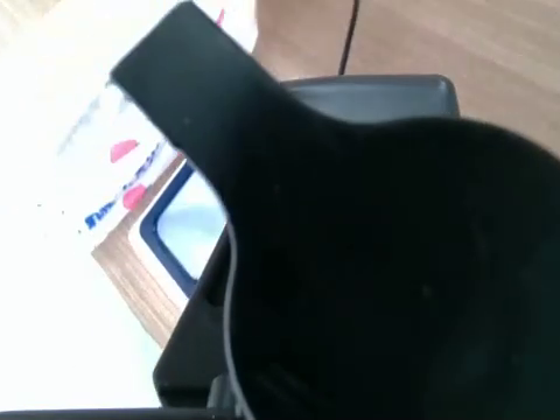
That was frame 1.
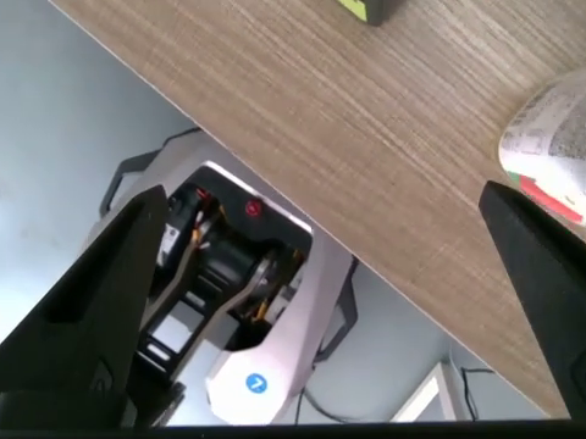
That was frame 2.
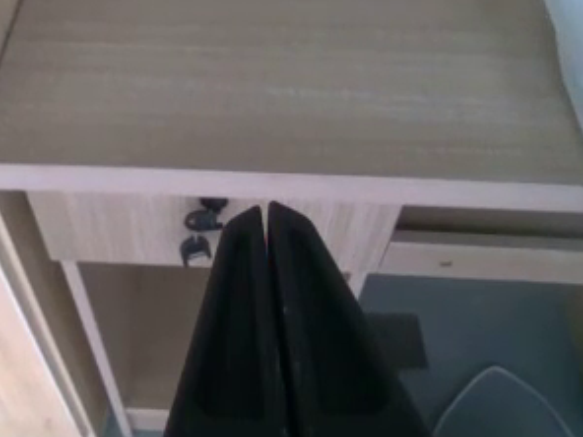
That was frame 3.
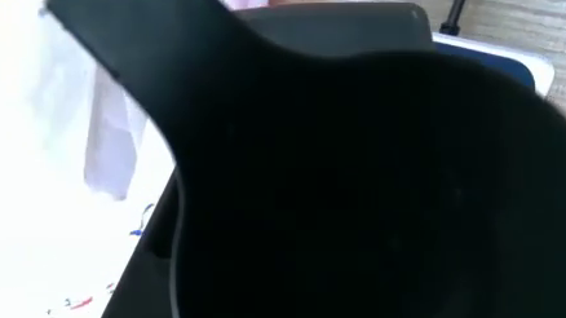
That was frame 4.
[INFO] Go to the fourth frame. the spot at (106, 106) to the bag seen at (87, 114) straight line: 0.020 m
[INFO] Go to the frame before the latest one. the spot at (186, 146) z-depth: 0.472 m
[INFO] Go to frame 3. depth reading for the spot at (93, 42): 0.532 m
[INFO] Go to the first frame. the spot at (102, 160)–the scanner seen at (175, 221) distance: 0.073 m
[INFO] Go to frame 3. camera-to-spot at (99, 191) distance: 0.492 m
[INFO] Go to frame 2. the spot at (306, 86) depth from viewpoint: 0.223 m
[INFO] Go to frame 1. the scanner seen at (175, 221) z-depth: 0.289 m
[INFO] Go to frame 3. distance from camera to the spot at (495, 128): 0.520 m
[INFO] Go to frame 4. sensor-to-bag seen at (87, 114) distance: 0.326 m
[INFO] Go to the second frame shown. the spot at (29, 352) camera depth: 0.068 m
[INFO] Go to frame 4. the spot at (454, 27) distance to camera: 0.216 m
